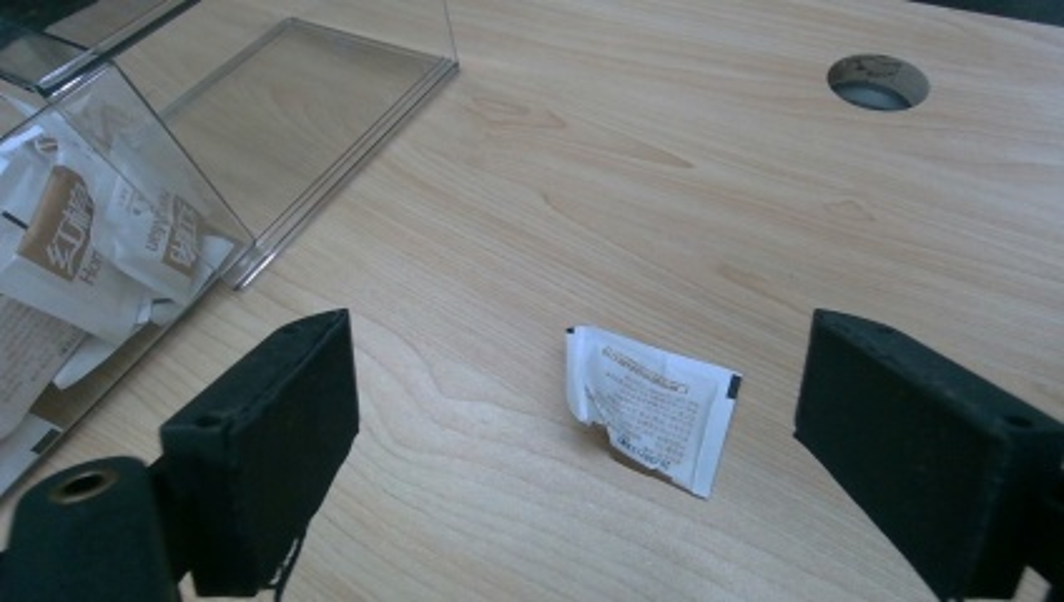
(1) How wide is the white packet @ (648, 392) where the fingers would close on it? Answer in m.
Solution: about 0.06 meters
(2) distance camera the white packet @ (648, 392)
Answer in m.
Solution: about 0.20 meters
